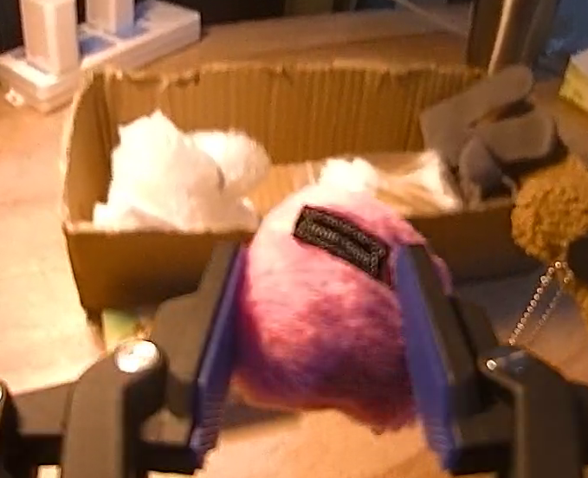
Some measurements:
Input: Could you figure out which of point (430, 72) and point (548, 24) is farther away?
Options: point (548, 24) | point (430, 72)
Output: point (548, 24)
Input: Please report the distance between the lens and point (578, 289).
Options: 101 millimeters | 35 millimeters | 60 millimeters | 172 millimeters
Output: 172 millimeters
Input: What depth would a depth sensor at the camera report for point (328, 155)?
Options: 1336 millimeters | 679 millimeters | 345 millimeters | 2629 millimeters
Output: 345 millimeters
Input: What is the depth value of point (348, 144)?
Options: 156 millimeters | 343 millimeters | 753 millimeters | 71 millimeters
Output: 343 millimeters
